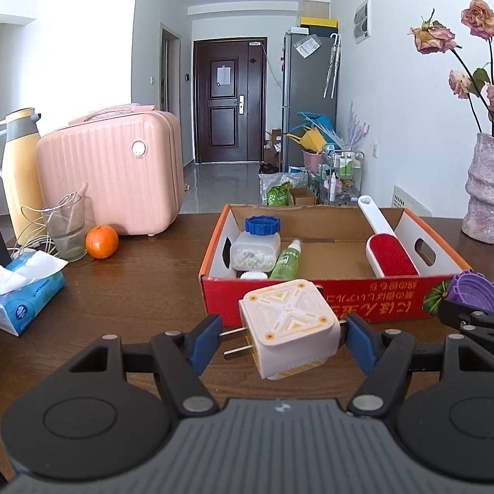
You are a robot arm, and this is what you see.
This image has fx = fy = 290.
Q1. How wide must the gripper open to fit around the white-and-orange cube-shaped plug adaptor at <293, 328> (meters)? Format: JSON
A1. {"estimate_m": 0.042}

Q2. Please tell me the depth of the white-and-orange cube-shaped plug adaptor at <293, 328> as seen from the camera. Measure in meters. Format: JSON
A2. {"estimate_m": 0.130}

